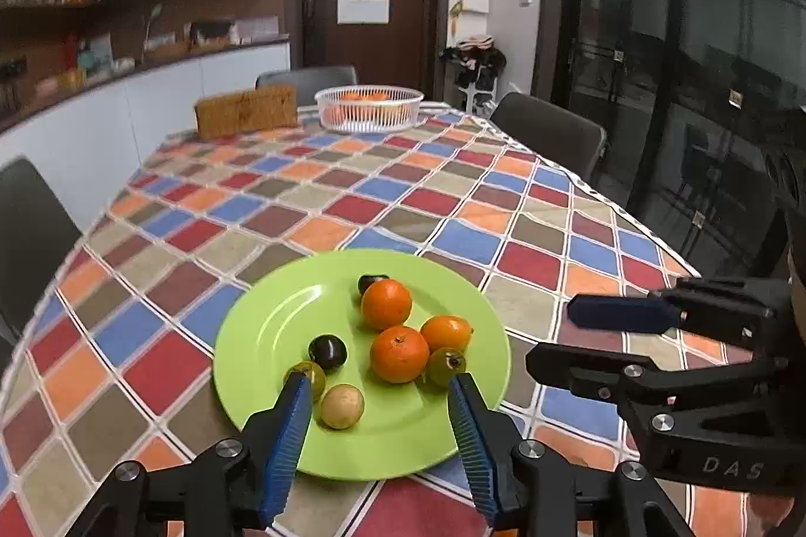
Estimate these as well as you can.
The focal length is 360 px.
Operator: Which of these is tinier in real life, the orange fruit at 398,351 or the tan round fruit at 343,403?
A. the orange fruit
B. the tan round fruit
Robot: B
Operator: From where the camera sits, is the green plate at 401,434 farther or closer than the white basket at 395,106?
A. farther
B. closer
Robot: B
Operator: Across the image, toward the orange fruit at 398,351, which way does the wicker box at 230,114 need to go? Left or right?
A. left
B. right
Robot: B
